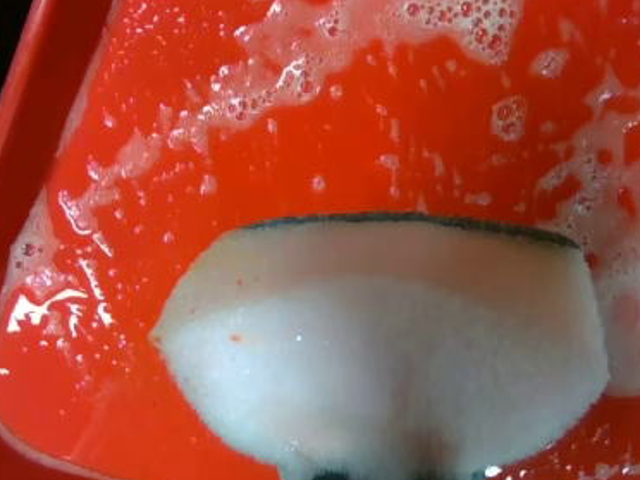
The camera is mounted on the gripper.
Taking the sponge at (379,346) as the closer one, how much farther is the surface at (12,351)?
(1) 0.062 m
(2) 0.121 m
2

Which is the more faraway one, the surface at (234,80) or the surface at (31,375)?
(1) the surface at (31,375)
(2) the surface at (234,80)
1

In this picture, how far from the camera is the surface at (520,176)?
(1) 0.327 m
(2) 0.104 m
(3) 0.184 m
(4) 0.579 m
3

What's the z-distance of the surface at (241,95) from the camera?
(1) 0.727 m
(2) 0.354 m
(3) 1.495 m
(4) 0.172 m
4

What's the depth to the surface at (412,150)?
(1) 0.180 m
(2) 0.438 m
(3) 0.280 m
1

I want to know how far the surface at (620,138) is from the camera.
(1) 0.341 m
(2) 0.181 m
2

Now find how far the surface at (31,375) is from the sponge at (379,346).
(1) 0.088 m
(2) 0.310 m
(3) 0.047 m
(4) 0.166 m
4

